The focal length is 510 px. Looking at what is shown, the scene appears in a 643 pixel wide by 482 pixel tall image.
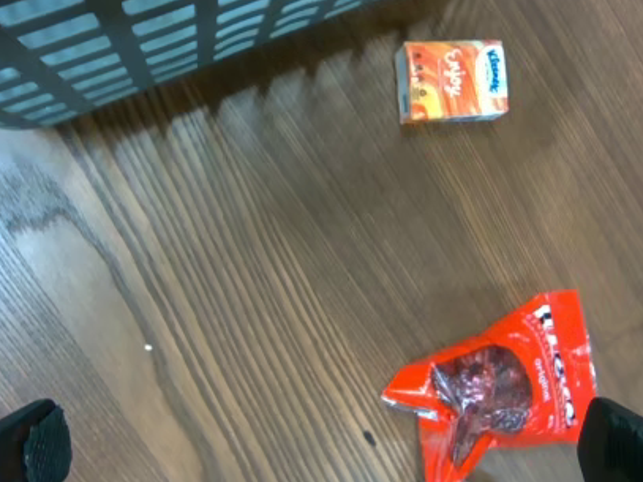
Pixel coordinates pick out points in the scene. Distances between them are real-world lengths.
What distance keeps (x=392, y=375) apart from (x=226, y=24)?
25.5 cm

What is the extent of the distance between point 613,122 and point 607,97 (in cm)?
2.1

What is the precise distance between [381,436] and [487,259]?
5.97 inches

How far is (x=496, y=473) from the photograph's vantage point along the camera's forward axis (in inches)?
15.04

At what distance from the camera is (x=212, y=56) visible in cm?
29.7

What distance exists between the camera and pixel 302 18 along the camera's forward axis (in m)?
0.294

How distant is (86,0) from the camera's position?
161 mm

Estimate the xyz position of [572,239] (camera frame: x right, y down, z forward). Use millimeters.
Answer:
(196, -1, 397)

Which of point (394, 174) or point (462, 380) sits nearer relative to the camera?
point (462, 380)

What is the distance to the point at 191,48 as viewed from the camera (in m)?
0.261

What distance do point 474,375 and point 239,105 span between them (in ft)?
0.793

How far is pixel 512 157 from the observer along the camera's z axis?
389 mm

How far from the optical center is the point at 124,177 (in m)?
0.340

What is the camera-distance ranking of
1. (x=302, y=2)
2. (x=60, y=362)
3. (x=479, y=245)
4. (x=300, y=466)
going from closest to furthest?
(x=302, y=2) → (x=60, y=362) → (x=300, y=466) → (x=479, y=245)

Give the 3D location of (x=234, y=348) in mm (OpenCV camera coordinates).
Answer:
(-59, 74, 351)

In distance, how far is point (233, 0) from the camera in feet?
0.704

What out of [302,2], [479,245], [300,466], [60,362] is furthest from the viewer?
[479,245]

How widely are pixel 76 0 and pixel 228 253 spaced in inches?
8.27

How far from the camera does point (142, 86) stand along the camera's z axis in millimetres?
293

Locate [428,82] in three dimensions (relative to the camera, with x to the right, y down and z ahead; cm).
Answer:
(7.3, -10.7, 35.0)

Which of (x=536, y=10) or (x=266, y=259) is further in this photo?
(x=536, y=10)

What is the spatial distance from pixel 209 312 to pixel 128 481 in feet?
0.404
